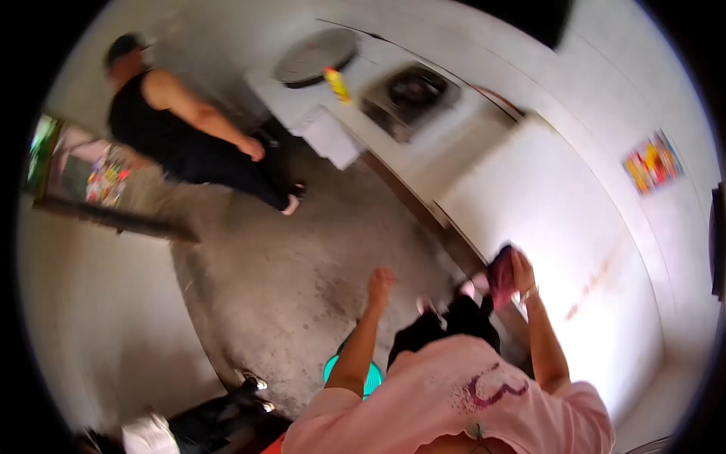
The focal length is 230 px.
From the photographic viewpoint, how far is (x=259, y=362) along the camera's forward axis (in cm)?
155.6

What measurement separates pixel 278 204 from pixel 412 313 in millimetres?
1237

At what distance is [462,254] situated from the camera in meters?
1.32

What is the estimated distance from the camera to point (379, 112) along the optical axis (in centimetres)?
87.8

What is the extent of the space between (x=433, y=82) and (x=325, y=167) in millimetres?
1064

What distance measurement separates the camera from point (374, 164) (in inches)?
63.00

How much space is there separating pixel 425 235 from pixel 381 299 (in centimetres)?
96.8

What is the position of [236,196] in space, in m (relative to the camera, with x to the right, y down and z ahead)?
(-1.076, -0.354, 1.598)

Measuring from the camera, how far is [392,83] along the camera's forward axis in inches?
33.21

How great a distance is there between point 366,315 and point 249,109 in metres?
1.71

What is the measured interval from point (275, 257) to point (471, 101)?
1639 millimetres

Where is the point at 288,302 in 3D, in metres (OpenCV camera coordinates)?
(-0.625, 0.452, 1.618)

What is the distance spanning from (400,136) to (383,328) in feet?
3.66

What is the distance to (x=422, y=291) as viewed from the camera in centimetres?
137.2

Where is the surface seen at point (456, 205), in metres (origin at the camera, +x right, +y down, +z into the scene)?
(0.255, -0.108, 0.673)

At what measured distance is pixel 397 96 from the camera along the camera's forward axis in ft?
2.74

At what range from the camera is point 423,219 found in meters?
1.47

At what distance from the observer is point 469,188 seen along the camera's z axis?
0.65 metres
